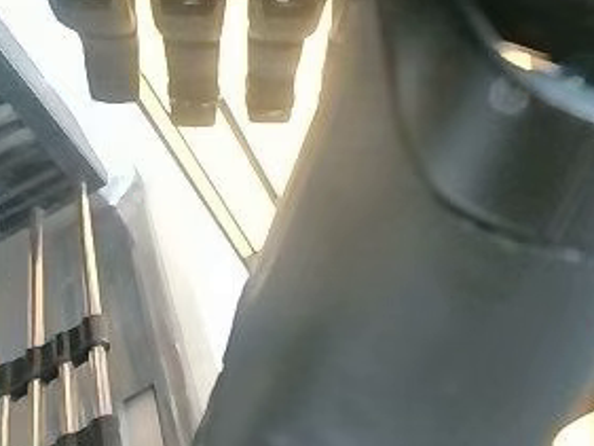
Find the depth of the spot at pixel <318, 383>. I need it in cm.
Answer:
~7.3 centimeters
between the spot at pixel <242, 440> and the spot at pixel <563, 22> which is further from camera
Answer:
The spot at pixel <242, 440>
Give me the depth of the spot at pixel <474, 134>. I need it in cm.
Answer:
~5.4 centimeters
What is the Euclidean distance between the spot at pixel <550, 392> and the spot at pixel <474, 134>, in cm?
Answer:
~3.0 centimeters
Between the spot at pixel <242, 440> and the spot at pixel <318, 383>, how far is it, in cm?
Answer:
~1.7 centimeters
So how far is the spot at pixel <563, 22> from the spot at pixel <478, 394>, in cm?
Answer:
~3.7 centimeters
